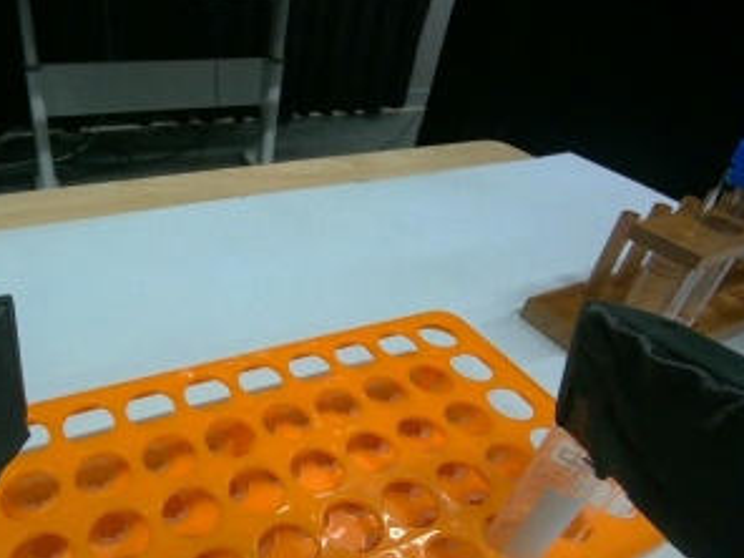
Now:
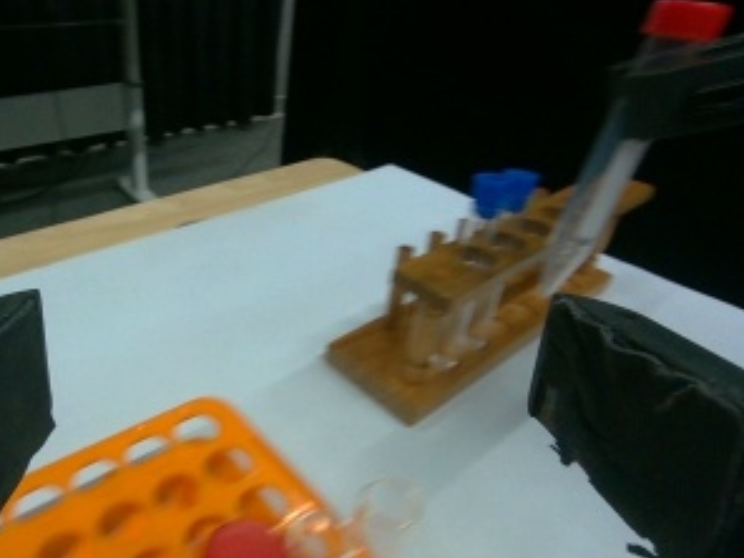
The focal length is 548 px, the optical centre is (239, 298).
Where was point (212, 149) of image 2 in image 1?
[336, 135]
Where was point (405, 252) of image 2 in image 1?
[631, 217]
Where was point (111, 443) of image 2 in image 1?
[362, 331]
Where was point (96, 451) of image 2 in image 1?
[351, 334]
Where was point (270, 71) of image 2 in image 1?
[407, 63]
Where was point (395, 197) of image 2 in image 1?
[578, 182]
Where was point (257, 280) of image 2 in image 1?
[444, 236]
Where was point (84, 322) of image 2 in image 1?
[286, 248]
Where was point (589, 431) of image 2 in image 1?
on the gripper
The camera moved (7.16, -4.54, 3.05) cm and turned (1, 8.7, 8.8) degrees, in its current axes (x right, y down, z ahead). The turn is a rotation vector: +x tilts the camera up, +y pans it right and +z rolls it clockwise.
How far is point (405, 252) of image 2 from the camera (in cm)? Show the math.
Match in image 1: (631, 217)
Lens distortion: small
With the camera's turn undone = (631, 217) rotated by (-1, -8.7, -8.8) degrees = (502, 186)
Disparity in x = 502 - 405 = 97 px
Pixels from centre = 502 - 239 = 263 px
Depth = (focal length * move right - pixels from centre * move ahead) / disparity = (548 * 7.16 - 263 * 3.05) / 97 = (3923.68 - 802.15) / 97 = 3121.53 / 97 = 32.2 cm
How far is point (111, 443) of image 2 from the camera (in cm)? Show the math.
Match in image 1: (362, 331)
Lens distortion: small
With the camera's turn undone = (362, 331) rotated by (-1, -8.7, -8.8) degrees = (281, 327)
Disparity in x = 281 - 111 = 170 px
Pixels from centre = 281 - 239 = 42 px
Depth = (focal length * move right - pixels from centre * move ahead) / disparity = (548 * 7.16 - 42 * 3.05) / 170 = (3923.68 - 128.1) / 170 = 3795.58 / 170 = 22.3 cm
